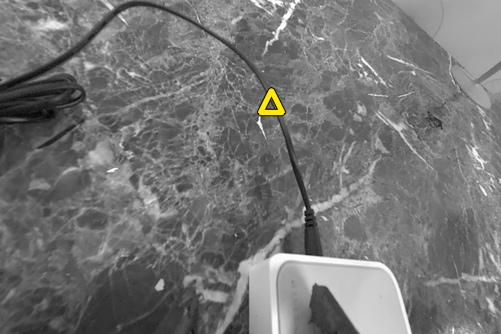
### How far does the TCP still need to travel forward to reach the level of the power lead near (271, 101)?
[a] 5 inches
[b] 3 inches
a

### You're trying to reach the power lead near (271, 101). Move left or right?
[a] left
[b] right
b

